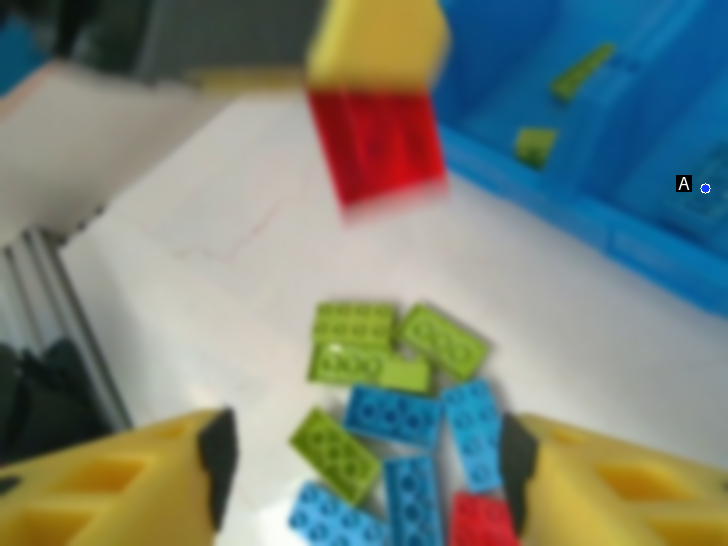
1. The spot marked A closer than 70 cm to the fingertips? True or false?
True.
